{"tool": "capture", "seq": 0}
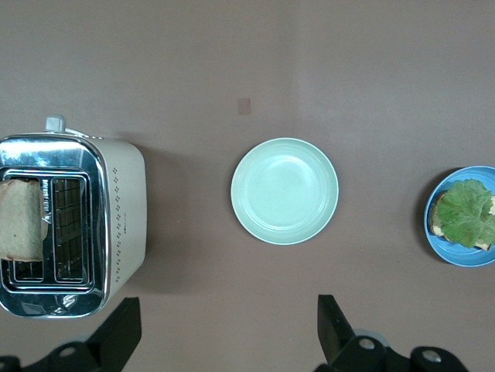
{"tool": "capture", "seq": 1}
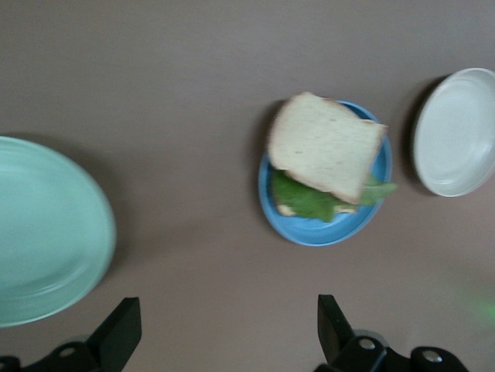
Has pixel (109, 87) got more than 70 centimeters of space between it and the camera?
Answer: no
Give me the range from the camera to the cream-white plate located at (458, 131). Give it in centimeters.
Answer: about 49.1 centimeters
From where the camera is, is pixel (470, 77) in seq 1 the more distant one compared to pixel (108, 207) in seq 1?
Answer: yes
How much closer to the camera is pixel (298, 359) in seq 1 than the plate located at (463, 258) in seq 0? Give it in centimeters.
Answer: 8.6 centimeters
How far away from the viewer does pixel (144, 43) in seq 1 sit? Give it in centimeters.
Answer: about 31.8 centimeters
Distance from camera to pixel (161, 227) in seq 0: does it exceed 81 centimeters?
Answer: no
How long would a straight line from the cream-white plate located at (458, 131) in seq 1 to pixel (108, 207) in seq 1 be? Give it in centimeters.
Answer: about 54.1 centimeters
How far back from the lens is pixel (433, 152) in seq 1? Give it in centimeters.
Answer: about 48.5 centimeters
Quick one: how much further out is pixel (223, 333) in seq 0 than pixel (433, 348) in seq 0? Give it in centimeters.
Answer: about 50.6 centimeters
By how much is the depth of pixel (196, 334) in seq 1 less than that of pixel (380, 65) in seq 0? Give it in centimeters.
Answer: 13.5 centimeters
